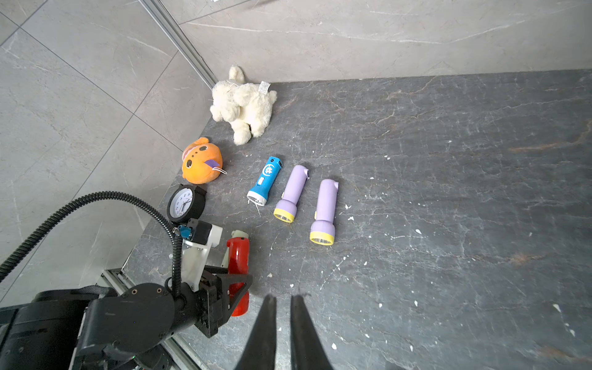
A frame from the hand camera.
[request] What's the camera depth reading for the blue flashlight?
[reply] 47.6 cm
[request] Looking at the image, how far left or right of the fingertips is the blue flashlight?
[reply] 6.7 cm to the left
